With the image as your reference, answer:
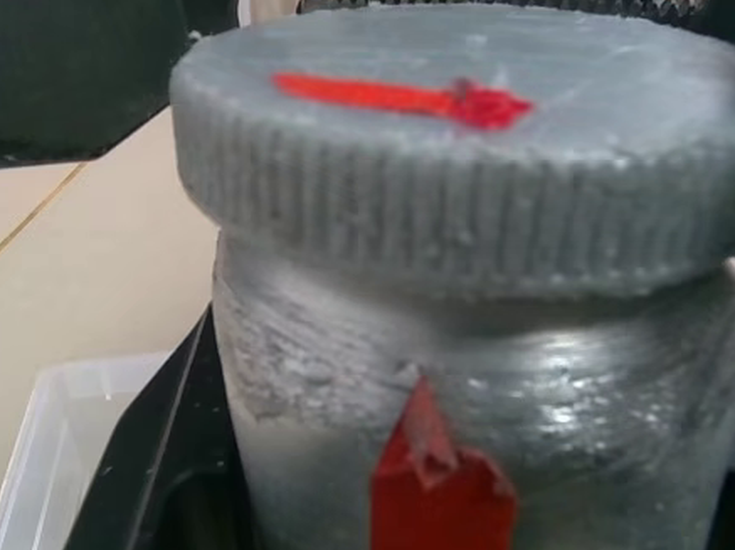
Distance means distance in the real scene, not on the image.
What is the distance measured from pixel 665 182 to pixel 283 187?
30 mm

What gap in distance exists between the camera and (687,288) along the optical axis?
0.187 ft

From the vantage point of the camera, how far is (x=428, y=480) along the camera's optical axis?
57 mm

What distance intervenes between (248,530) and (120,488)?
1.3cm

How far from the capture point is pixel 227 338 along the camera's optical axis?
0.200ft

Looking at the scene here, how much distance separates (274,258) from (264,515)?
2.4 centimetres

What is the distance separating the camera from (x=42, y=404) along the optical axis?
0.718ft

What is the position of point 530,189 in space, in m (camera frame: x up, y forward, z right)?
(0.006, 0.050, 0.012)

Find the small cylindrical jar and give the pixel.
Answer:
(486, 441)

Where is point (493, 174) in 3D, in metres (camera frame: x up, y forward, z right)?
(0.008, 0.050, 0.009)

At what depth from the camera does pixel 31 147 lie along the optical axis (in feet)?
0.20

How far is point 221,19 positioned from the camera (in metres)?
0.09

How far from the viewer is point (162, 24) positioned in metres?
0.08

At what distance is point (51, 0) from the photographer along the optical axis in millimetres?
61
